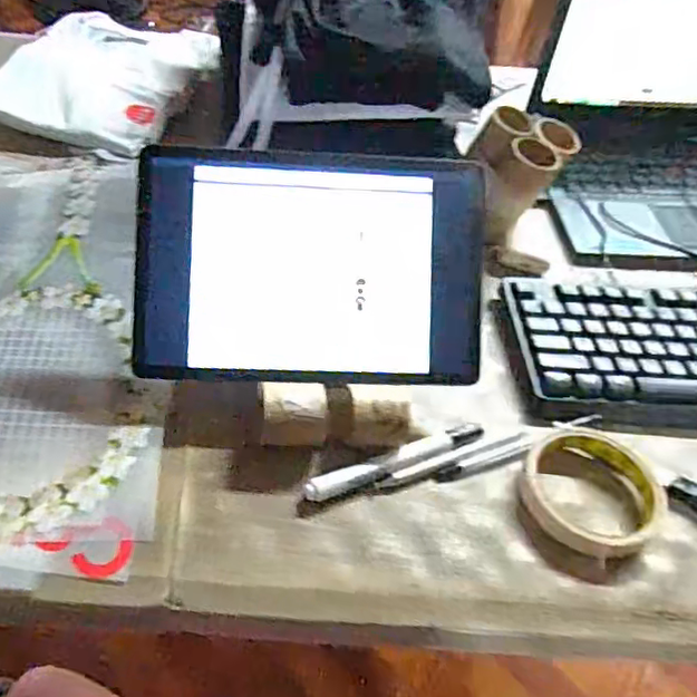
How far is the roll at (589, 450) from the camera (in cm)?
44.6
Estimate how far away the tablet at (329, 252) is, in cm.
47.2
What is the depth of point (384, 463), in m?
0.453
